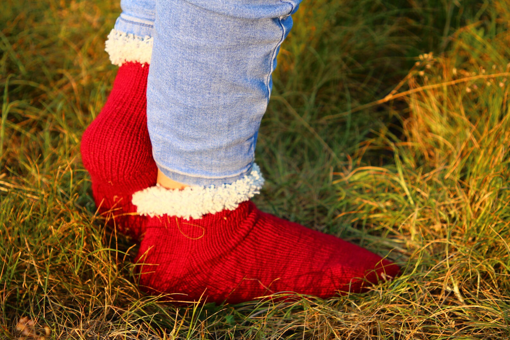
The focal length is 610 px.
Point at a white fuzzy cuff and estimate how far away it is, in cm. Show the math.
Position in the image: (198, 197)
Edge pixels: (136, 207), (261, 187)
Apparent span = sqrt((261 - 136)^2 + (207 - 187)^2) = 127 px
Actual span ≈ 11.5 cm
Depth = focal length * actual span / apparent span = 610 * 11.5 / 127 = 55.2 cm
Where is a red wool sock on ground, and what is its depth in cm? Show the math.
Position in the image: (243, 248)
Edge pixels: (147, 231), (396, 274)
Apparent span = sqrt((396 - 147)^2 + (274 - 231)^2) = 253 px
Actual span ≈ 25.2 cm
Depth = focal length * actual span / apparent span = 610 * 25.2 / 253 = 60.8 cm
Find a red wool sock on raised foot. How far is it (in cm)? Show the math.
Position in the image: (121, 151)
Edge pixels: (118, 229), (125, 64)
Apparent span = sqrt((125 - 118)^2 + (229 - 64)^2) = 165 px
Actual span ≈ 15.5 cm
Depth = focal length * actual span / apparent span = 610 * 15.5 / 165 = 57.3 cm
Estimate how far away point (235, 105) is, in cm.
50.2
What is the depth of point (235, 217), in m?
0.60
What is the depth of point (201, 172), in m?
0.53
